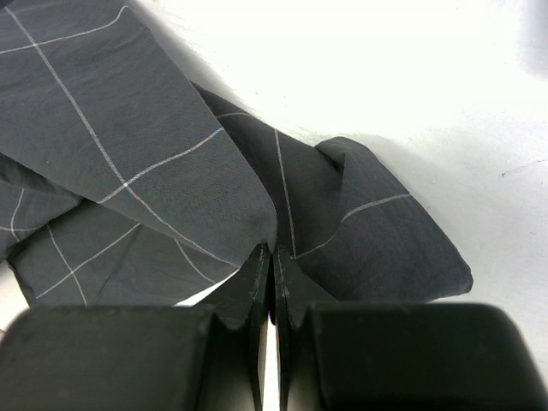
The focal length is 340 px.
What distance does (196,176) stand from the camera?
16.5cm

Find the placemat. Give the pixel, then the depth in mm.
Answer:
(154, 145), 170 mm

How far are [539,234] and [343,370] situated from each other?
0.205m

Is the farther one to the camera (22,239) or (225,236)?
(22,239)

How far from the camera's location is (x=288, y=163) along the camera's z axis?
192 millimetres

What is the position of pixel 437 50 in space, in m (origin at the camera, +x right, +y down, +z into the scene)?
(0.087, -0.080, 0.174)

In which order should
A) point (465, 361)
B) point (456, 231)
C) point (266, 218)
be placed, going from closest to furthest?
point (465, 361) → point (266, 218) → point (456, 231)

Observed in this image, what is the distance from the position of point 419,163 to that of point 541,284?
0.314 ft

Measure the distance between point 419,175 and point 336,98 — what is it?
64mm

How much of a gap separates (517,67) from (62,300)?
31.9 centimetres

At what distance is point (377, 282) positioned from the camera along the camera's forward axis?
15.8 cm

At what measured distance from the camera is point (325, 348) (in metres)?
0.031

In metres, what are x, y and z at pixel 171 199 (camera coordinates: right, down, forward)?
(-0.048, -0.002, 0.162)

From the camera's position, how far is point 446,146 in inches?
7.19

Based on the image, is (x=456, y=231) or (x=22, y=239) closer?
(x=456, y=231)

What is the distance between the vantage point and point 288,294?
8.7 centimetres

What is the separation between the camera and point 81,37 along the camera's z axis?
0.196m

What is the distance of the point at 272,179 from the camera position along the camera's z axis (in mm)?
190
